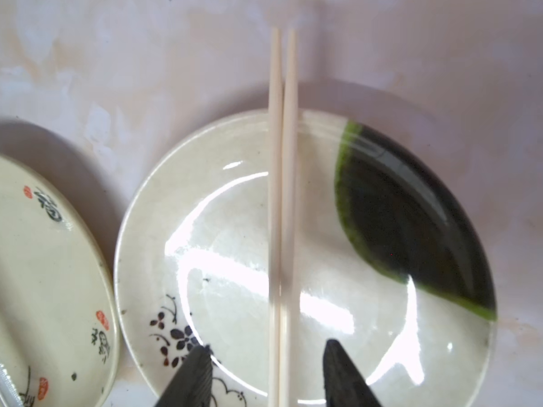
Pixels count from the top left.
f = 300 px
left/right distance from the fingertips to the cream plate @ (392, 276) 5.0 cm right
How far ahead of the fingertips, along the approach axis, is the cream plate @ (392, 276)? 3.2 cm
